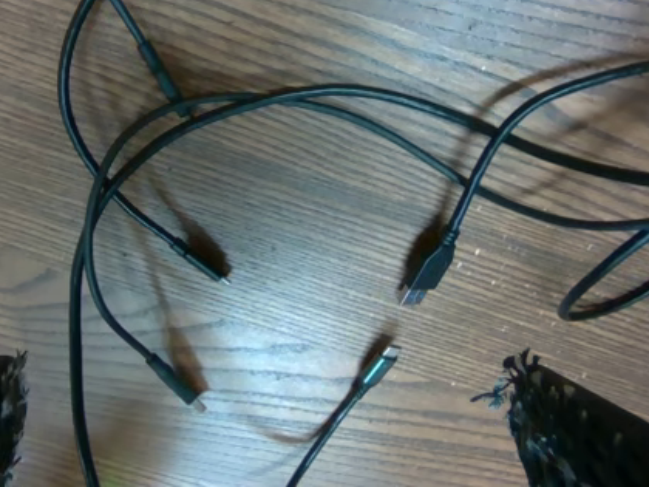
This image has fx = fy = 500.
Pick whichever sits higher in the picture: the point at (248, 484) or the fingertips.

the fingertips

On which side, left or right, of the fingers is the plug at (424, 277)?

right

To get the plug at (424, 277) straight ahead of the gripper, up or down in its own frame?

down

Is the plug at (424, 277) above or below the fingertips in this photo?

above

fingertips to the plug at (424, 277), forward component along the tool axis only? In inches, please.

5.3 in

